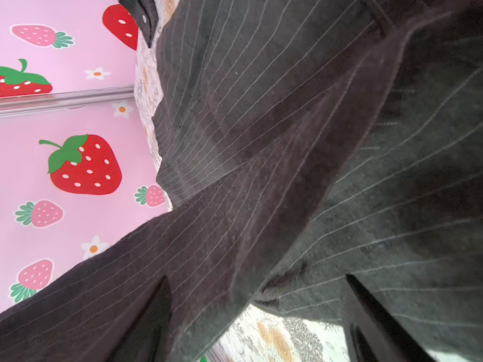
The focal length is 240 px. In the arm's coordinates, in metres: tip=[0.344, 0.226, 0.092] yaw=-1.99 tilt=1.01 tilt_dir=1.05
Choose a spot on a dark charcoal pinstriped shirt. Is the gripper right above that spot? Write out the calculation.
Dark charcoal pinstriped shirt: pixel (452, 114)
Going straight down, the gripper lands at: (355, 229)
Gap right in the picture: about 0.029 m
Gap up in the picture: about 0.065 m
Picture right, in the arm's axes = (cos(yaw), sin(yaw)) = (cos(-1.99), sin(-1.99)) = (-0.407, -0.913)
Picture up, in the arm's axes = (-sin(yaw), cos(yaw)) = (0.913, -0.407)
Move = gap right * picture right + gap up * picture up = 0.029 * (-0.407, -0.913) + 0.065 * (0.913, -0.407) = (0.048, -0.053) m
Goal = tip + move = (0.344, 0.226) + (0.048, -0.053) = (0.392, 0.173) m
Distance to move = sqrt(0.048^2 + (-0.053)^2) = 0.072 m
Lined up (within 0.02 m)? 0.072 >= 0.02, so no
